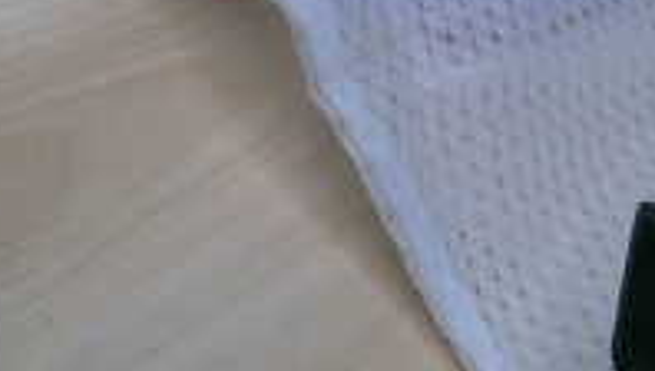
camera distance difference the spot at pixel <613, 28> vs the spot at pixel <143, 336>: 79 millimeters
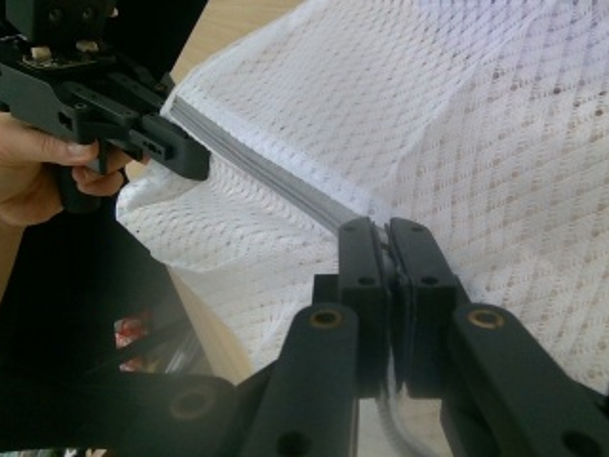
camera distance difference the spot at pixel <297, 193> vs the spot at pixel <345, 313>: 90 millimeters
